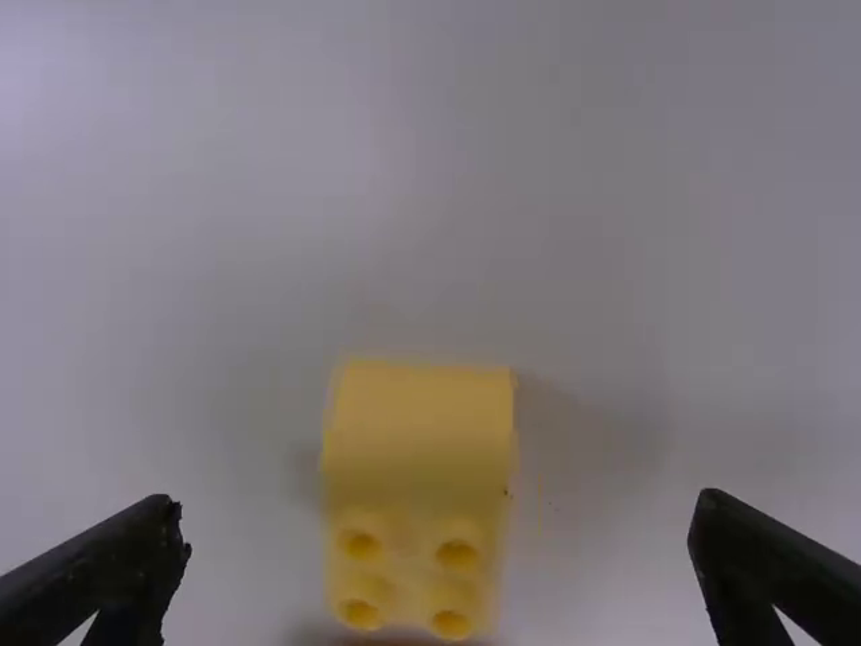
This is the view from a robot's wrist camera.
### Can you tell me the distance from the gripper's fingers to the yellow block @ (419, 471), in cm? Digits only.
1.8

